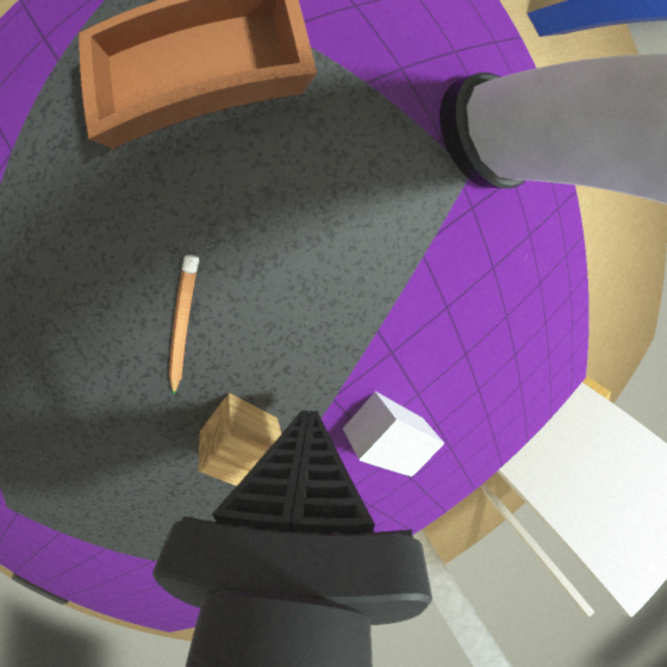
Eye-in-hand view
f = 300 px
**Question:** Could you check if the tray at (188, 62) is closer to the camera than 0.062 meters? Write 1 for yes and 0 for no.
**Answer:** 0

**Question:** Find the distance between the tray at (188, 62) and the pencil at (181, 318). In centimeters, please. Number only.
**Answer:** 15

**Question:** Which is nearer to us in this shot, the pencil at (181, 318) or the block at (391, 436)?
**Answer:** pencil

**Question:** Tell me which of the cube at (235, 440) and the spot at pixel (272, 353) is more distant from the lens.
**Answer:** spot at pixel (272, 353)

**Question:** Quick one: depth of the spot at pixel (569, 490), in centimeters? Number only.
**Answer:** 87

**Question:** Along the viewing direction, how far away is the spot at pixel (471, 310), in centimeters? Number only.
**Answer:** 23

